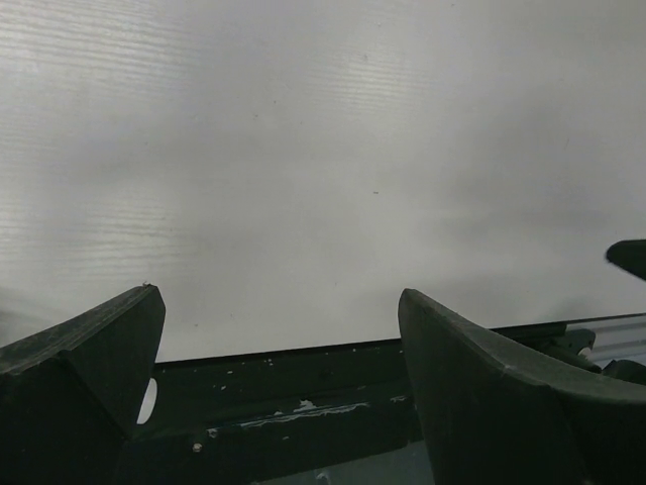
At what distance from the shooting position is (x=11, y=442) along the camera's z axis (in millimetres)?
67

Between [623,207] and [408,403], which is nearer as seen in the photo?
[408,403]

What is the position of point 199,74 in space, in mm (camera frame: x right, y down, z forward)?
(-84, -113, 291)

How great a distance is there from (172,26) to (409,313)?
0.246 metres

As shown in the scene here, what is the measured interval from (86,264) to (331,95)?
0.218 m

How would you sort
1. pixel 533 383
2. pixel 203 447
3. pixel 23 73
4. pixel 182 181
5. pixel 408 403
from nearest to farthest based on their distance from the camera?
1. pixel 533 383
2. pixel 23 73
3. pixel 182 181
4. pixel 203 447
5. pixel 408 403

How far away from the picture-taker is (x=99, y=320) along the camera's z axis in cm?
10.4

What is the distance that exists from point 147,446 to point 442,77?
395 mm

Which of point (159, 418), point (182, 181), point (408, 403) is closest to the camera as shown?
point (182, 181)

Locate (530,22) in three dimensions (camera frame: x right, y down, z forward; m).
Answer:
(0.187, -0.199, 0.410)

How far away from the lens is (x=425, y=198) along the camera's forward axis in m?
0.410

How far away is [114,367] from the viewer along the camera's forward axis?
10.6 centimetres

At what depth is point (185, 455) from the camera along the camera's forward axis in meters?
0.364

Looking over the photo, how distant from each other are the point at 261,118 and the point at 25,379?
0.273 meters

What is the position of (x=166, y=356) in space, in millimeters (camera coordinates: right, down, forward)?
(-124, 89, 335)

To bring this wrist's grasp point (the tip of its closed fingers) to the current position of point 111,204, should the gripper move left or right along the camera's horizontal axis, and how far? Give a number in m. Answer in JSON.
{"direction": "left", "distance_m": 0.128}

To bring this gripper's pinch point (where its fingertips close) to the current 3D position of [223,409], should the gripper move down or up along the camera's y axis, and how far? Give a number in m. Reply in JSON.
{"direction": "down", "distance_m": 0.127}

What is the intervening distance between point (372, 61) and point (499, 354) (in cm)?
30.6

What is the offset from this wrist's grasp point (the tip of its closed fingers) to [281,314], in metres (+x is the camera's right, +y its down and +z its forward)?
(-0.021, 0.044, 0.225)

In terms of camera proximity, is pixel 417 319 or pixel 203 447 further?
pixel 203 447

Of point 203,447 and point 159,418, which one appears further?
point 203,447

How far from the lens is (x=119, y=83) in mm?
270

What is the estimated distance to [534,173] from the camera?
1.534ft

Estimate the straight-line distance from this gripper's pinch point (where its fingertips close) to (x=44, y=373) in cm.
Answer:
8.1

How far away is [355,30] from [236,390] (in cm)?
30.8

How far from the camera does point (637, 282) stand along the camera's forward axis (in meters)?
0.622

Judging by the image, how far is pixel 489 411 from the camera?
81 millimetres
